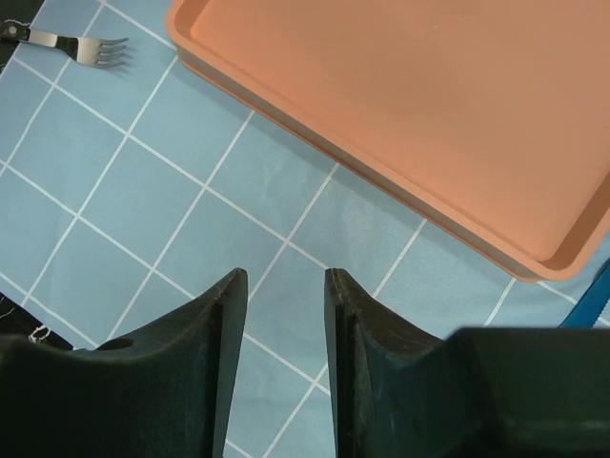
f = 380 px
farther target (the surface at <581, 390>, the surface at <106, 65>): the surface at <106, 65>
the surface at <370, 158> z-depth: 26 centimetres
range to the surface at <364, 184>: 30 centimetres
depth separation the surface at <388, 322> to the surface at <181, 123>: 22 centimetres
